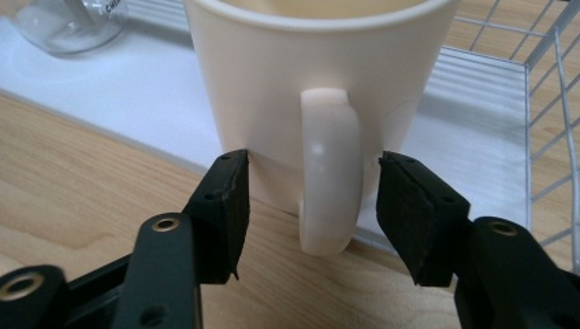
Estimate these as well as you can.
**Tell me: the cream mug located at 322,89 or the surface at 491,25, which is nearer the camera?**
The cream mug located at 322,89.

**Distance of the surface at 268,25 from the lens? No need to be exact. Say it as you would aloud.**
Six centimetres.

**closest to cam between the surface at 100,265 and the surface at 268,154?**
The surface at 268,154.

**Give me the depth of the surface at 248,289. No need to be exact. Say it as you would aloud.**
Thirteen centimetres.

**Let me know the depth of the surface at 163,121. No need to be exact. Say it as you would aloud.**
Seventeen centimetres.

**How far does the camera sit from the surface at 82,159? No need to be exact. Say it as you would aloud.**
Eighteen centimetres.

